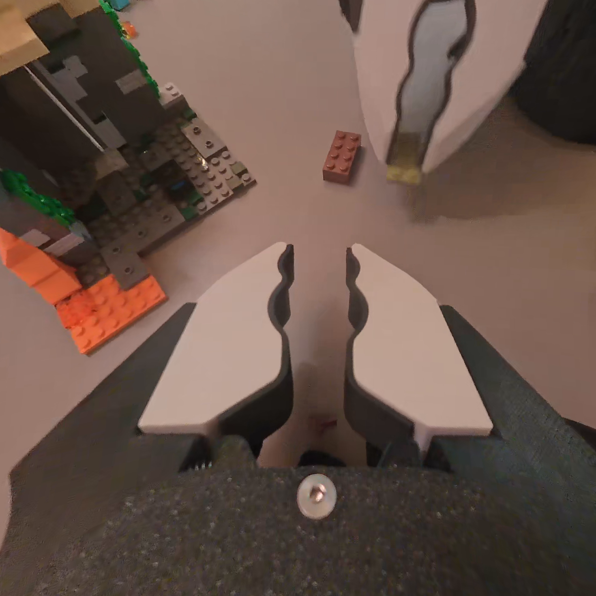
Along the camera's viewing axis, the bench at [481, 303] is 15.9 cm out.
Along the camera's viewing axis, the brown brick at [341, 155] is 19.0 cm out.
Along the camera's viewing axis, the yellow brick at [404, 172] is 15.4 cm out.
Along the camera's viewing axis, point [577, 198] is 16.8 cm out.
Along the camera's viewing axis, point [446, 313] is 8.9 cm out.
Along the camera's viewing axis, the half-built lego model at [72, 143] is 20.0 cm out.
